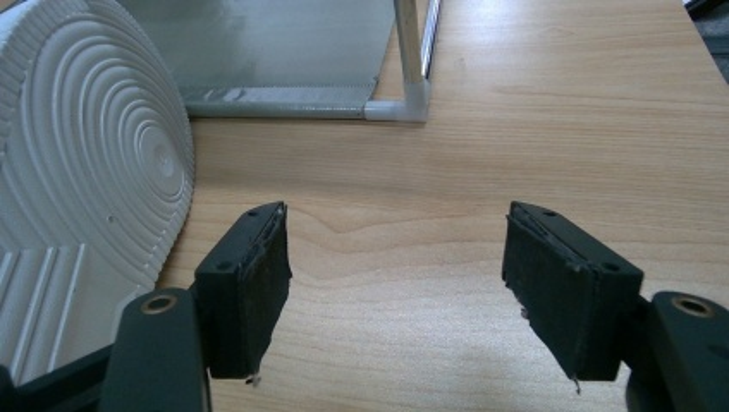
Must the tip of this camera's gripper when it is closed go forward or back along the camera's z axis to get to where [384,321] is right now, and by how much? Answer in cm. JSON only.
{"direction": "forward", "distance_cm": 4.2}

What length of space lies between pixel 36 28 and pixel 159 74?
7.2 cm

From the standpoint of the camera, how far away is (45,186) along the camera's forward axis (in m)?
0.121

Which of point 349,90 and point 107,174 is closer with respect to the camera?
point 107,174

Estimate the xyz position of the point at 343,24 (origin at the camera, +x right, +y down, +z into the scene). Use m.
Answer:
(-0.016, -0.140, 0.287)

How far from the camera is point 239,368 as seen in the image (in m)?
0.071

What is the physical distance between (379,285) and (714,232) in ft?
0.463

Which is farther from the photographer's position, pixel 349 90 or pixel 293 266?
pixel 349 90

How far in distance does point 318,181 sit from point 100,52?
4.45 inches

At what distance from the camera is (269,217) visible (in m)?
0.091

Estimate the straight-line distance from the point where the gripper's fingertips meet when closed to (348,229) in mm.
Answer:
73

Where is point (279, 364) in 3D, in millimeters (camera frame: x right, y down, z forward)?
(-34, 65, 151)

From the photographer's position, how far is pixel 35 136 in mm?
122

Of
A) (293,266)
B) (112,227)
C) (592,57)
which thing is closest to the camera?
(112,227)

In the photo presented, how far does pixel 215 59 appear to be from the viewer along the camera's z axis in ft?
0.947

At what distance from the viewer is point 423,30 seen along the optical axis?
267 mm

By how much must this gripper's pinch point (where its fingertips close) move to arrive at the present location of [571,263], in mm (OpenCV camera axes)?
(31, 5, -41)

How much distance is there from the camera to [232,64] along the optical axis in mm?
280

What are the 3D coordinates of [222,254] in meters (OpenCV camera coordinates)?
(-0.028, 0.010, 0.073)

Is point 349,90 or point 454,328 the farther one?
point 349,90

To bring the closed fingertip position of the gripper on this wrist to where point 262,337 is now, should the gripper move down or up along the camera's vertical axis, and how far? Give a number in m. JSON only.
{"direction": "down", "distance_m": 0.021}

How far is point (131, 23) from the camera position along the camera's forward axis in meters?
0.188

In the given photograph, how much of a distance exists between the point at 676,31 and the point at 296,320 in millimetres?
277

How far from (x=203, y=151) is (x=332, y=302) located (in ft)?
0.443

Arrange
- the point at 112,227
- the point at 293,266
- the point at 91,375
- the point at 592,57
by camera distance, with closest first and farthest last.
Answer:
the point at 91,375
the point at 112,227
the point at 293,266
the point at 592,57

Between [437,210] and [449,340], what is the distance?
0.062 metres

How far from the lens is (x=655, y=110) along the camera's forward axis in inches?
7.67
